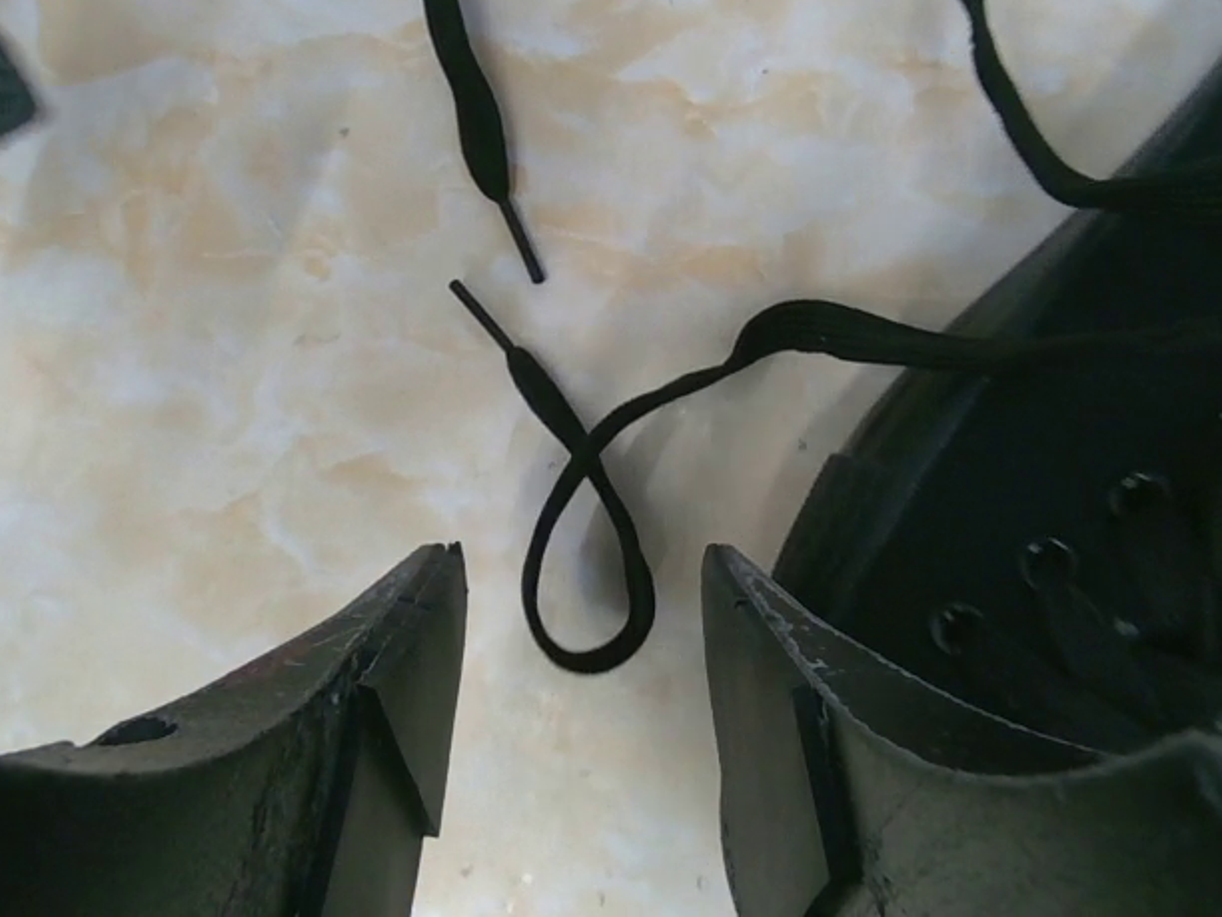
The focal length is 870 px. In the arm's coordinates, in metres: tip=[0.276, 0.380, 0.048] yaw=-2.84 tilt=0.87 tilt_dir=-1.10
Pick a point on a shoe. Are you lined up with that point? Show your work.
Shoe: pixel (1149, 556)
Going straight down, the gripper lands at: (609, 539)
Error right in the image ~ 0.086 m
Error up in the image ~ 0.006 m
Image right, in the arm's axes = (cos(yaw), sin(yaw)) = (cos(-2.84), sin(-2.84)) = (-0.955, -0.297)
Image up, in the arm's axes = (-sin(yaw), cos(yaw)) = (0.297, -0.955)
Move = error right * image right + error up * image up = 0.086 * (-0.955, -0.297) + 0.006 * (0.297, -0.955) = (-0.080, -0.031) m
Target = tip + move = (0.276, 0.380) + (-0.080, -0.031) = (0.196, 0.349) m
Distance to move = sqrt((-0.080)**2 + (-0.031)**2) = 0.086 m
Lined up (within 0.02 m)? 0.086 >= 0.02, so no
